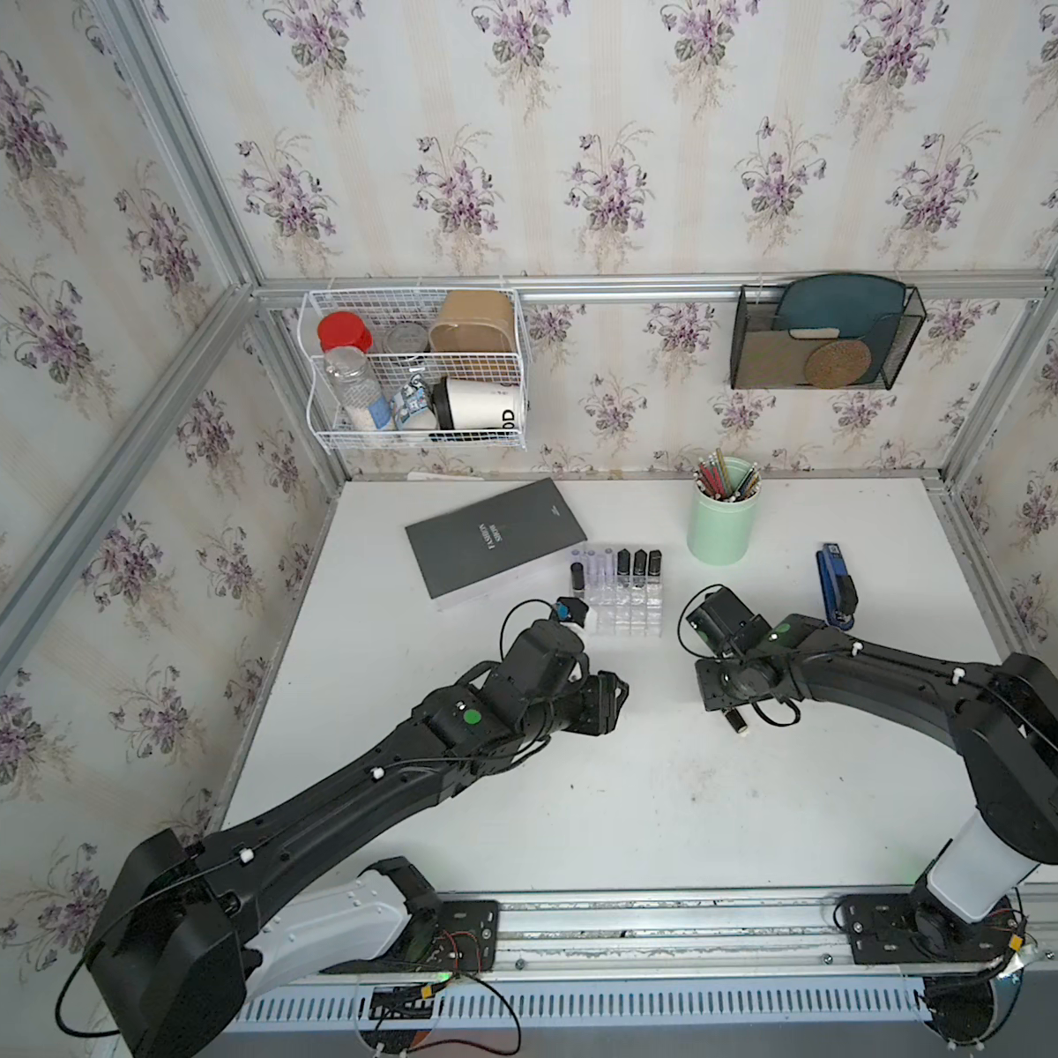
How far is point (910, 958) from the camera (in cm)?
72.8
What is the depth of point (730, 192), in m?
0.899
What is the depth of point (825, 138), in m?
0.847
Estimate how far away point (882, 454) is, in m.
1.254
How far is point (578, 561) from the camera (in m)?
0.985
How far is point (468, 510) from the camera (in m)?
1.138
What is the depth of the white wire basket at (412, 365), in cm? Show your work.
Actual size ≈ 22.5 cm
Edge pixels: (411, 288), (414, 442)
Apparent size = √((414 − 411)² + (442 − 288)²) = 154 px
Focal length ≈ 640 px
Distance from the camera = focal length × actual size ÷ apparent size = 640 × 22.5 ÷ 154 = 93.5 cm
